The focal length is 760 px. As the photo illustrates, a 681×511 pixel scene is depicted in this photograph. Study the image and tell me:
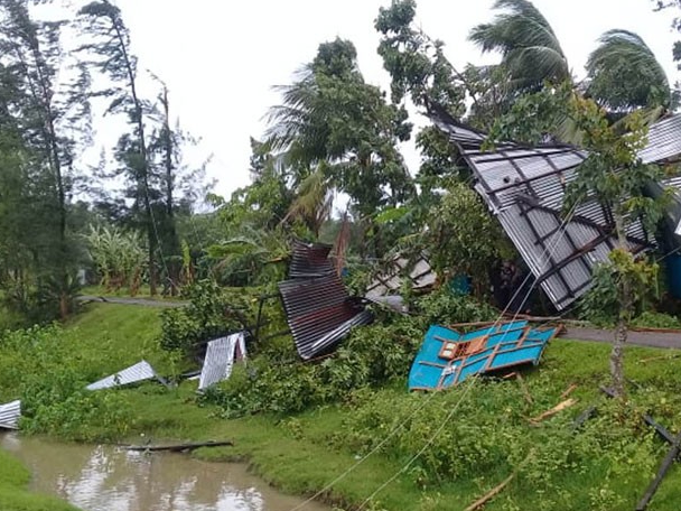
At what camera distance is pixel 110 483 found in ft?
35.8

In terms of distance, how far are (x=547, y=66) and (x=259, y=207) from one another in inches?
352

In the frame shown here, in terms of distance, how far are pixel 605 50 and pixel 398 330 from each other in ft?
30.2

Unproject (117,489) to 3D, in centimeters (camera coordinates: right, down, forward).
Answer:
(-313, 327, 1067)

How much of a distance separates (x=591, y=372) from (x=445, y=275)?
16.8ft

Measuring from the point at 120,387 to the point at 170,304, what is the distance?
7.59 m

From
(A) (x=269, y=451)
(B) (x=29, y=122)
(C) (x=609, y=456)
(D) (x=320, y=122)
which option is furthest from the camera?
(B) (x=29, y=122)

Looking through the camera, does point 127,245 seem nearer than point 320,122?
No

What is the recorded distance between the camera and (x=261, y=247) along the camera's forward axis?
18.9 meters

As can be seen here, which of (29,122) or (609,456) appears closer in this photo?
(609,456)

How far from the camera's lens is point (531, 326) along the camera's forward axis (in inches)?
477

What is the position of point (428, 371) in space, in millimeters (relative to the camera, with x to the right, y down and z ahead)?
(1367, 1802, 11776)

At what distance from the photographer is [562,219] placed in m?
12.5

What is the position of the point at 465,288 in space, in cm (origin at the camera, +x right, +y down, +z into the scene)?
(244, 64, 1477)

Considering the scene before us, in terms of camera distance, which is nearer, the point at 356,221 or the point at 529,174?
the point at 529,174

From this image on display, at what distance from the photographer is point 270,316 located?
642 inches

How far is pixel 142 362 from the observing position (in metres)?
16.2

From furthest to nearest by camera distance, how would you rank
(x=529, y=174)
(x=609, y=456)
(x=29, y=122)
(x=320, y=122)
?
(x=29, y=122) > (x=320, y=122) > (x=529, y=174) > (x=609, y=456)

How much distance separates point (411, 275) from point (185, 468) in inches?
292

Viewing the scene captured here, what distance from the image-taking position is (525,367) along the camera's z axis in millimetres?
10928

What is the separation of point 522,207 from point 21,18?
700 inches

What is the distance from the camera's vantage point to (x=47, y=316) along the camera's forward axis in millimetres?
23305

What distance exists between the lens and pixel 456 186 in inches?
582
